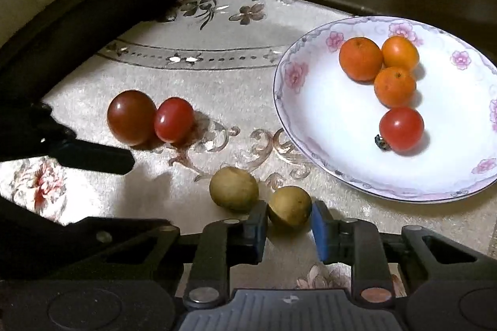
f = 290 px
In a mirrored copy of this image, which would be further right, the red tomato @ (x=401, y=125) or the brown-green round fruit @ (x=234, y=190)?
The brown-green round fruit
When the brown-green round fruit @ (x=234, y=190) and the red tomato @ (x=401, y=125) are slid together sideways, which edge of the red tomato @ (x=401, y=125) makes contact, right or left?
Left
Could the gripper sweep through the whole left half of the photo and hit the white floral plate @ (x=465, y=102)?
No
